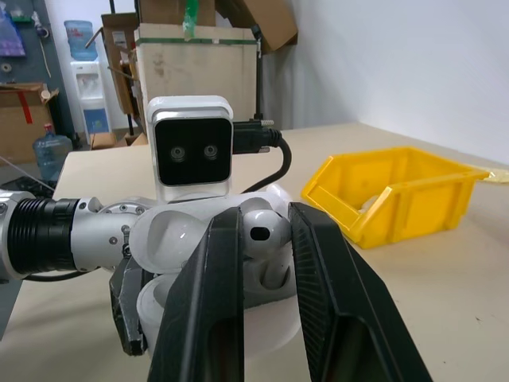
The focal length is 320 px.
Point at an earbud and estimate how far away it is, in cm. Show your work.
Pixel: (262, 231)
Edge pixels: (266, 209), (266, 258)
Size in the image = 258 − 209 = 49 px
True size ≈ 1.5 cm
Distance = focal length × true size / size in the image = 320 × 1.5 / 49 = 9.8 cm
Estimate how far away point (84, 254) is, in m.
0.217
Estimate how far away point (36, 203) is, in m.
0.226
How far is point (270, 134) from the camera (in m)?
0.190
